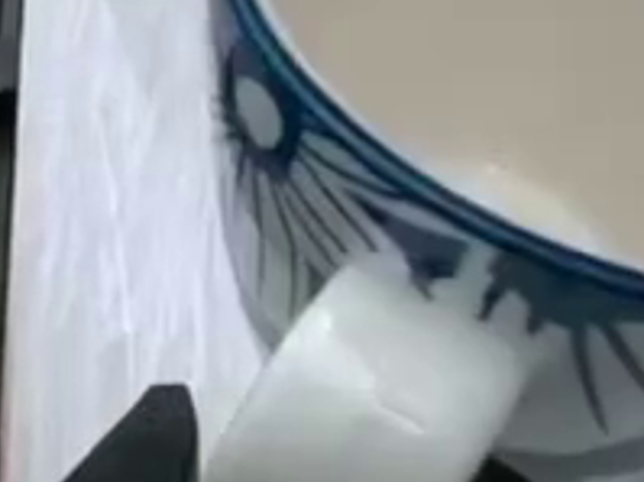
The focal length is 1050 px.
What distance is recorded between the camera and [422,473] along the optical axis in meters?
0.079

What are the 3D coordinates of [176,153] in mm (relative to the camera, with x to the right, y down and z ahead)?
(-34, -20, 243)

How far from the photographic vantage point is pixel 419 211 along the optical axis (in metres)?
0.082

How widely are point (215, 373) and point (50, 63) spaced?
4.59 inches

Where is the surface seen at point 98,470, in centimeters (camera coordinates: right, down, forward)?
(-1.7, 1.8, 8.0)

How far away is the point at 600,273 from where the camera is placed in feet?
0.263

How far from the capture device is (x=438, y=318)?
85mm

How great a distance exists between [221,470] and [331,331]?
0.014 m

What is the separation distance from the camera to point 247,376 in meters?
0.200

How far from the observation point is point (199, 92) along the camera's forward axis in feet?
0.832

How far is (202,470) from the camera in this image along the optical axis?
8.4cm

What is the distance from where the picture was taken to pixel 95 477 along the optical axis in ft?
0.260

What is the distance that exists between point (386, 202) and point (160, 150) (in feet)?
0.555

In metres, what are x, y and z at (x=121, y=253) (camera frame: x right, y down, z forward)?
(-0.045, 0.003, 0.228)

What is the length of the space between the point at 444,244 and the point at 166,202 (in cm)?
15.9

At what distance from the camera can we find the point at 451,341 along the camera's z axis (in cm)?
8.4
